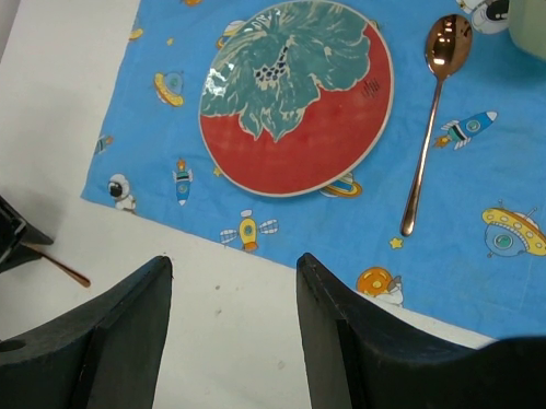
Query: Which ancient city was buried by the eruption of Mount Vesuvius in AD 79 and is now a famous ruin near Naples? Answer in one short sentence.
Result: The city was Pompeii.
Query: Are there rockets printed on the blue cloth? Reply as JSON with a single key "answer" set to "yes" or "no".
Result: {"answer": "yes"}
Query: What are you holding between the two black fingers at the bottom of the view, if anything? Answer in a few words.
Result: Nothing, the fingers are empty
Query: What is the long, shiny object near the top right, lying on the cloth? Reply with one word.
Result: Spoon
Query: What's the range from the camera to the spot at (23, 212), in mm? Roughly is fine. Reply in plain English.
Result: As far as I can tell, the spot at (23, 212) is 629 mm from the camera.
